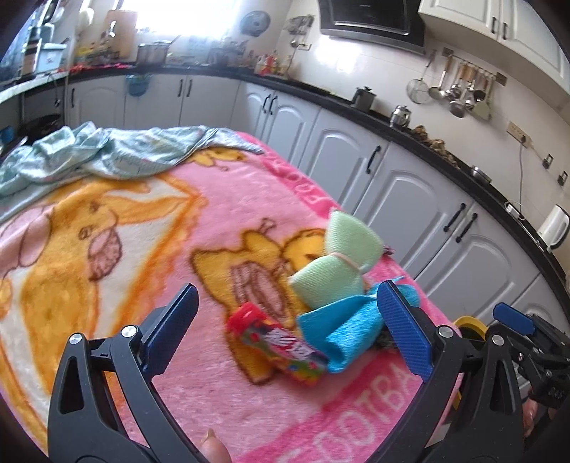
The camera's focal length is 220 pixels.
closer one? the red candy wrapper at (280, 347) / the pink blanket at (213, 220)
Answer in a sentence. The red candy wrapper is nearer the lens.
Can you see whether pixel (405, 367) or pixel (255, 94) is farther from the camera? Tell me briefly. Pixel (255, 94), I'd say.
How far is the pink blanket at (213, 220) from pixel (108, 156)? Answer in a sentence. My estimate is 25.8 cm.
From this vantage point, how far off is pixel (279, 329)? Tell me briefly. Maybe 17.1 cm.
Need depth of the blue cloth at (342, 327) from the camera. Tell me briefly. 18.3 cm, roughly.
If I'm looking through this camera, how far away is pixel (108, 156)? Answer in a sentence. It's 29.3 cm away.
